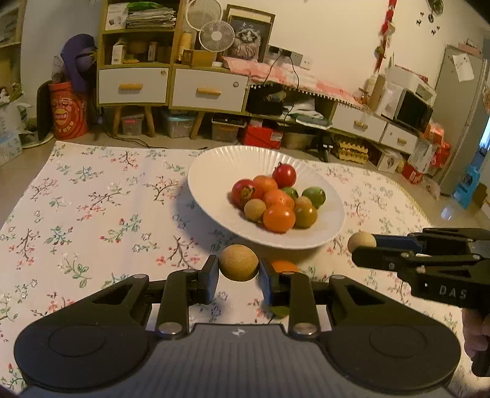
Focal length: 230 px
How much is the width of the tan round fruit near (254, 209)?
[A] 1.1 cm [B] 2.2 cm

[B]

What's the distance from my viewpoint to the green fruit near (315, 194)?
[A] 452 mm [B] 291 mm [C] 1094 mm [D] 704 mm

[B]

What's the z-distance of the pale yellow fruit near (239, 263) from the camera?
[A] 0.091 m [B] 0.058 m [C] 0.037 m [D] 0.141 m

[D]

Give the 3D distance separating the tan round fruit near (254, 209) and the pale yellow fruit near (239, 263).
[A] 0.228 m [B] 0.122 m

[B]

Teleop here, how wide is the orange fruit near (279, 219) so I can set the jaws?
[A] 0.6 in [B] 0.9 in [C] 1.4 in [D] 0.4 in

[C]

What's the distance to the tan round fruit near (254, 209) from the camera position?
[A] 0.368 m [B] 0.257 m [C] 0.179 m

[B]

